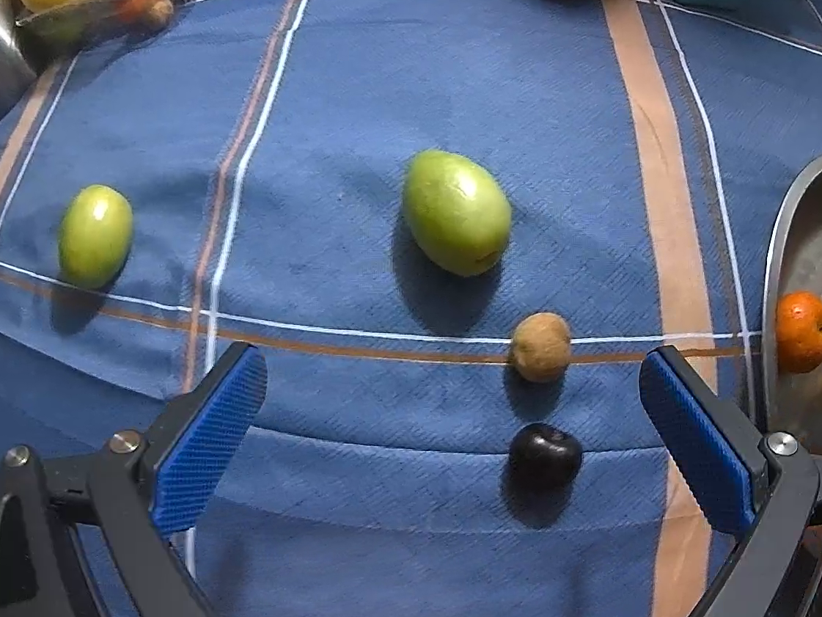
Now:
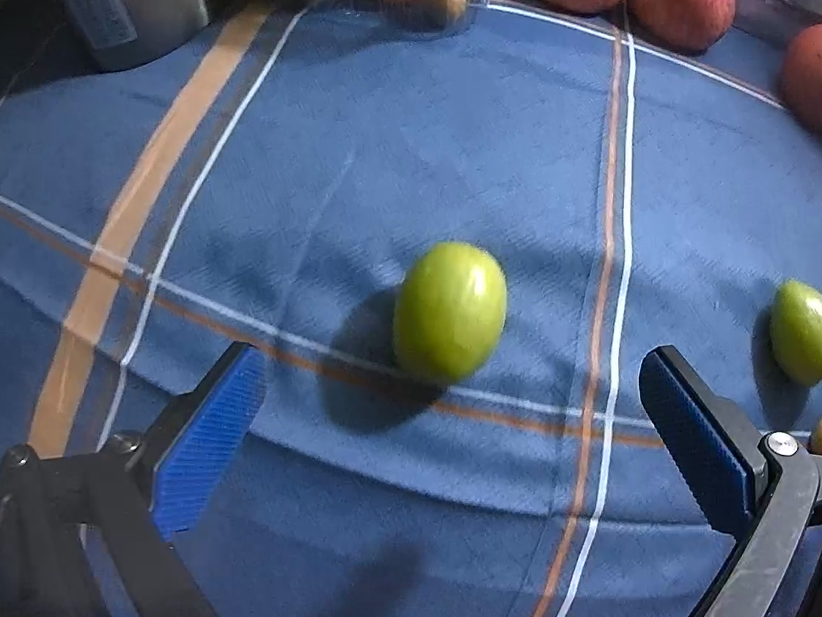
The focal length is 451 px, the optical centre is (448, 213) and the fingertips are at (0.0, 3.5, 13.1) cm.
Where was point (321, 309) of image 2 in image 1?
[54, 255]
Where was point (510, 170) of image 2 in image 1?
[170, 125]
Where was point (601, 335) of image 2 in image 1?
[214, 241]
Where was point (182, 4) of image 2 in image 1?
[13, 72]
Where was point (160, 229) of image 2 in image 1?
out of view
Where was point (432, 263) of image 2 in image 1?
[73, 203]
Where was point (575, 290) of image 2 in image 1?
[197, 207]
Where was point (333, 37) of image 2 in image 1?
[92, 65]
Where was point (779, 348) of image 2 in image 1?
[413, 231]
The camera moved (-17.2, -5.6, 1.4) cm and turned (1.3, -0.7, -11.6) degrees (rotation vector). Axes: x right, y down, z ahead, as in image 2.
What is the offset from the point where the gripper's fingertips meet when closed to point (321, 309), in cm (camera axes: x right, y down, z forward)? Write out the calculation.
In image 1: (54, 255)
Lens distortion: too large to triangulate
Estimated depth ~ 17.1 cm
Right of the camera ~ -5.0 cm
Down from the camera ~ 3.8 cm
From the fingertips = (right, down, depth) - fingertips = (-5.0, 3.8, 17.1) - (0.0, 3.5, 13.1) = (-5.0, 0.3, 4.0) cm
Between the fingers? no
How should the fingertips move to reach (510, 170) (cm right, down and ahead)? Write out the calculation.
In image 1: (170, 125)
Lens distortion: too large to triangulate
Estimated depth ~ 20.8 cm
Right of the camera = (x - centre x) * depth / focal length = (510 - 448) * 20.8 / 451 = 2.9 cm
Down from the camera = (y - centre y) * depth / focal length = (170 - 213) * 20.8 / 451 = -2.0 cm
From the fingertips = (right, down, depth) - fingertips = (2.9, -2.0, 20.8) - (0.0, 3.5, 13.1) = (2.9, -5.5, 7.7) cm
Between the fingers? no
